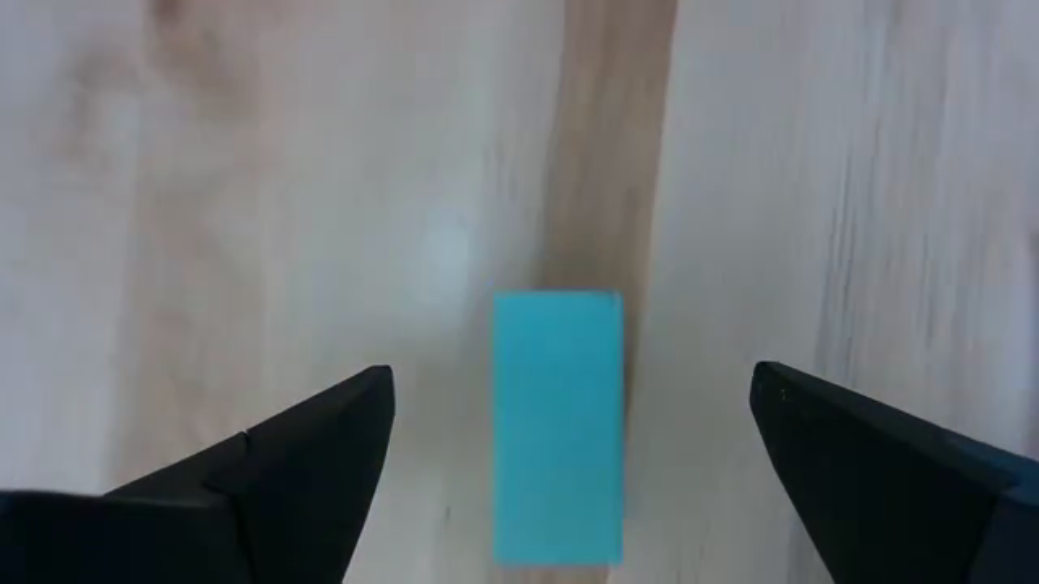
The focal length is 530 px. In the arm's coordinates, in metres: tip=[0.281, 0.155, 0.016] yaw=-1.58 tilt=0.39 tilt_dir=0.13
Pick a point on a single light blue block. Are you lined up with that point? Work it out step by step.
Single light blue block: pixel (557, 425)
Spot straight below the gripper: (572, 384)
Gap right in the image ≈ -0.003 m
Gap up in the image ≈ -0.009 m
Image right, in the arm's axes = (cos(yaw), sin(yaw)) = (cos(-1.58), sin(-1.58)) = (-0.009, -1.000)
Image up, in the arm's axes = (-sin(yaw), cos(yaw)) = (1.000, -0.009)
Move = gap right * image right + gap up * image up = -0.003 * (-0.009, -1.000) + (-0.009) * (1.000, -0.009) = (-0.009, 0.003) m
Target = tip + move = (0.281, 0.155) + (-0.009, 0.003) = (0.272, 0.158) m
Length of the move = sqrt((-0.009)^2 + 0.003^2) = 0.009 m
Lined up (within 0.02 m)? 0.009 < 0.02, so yes
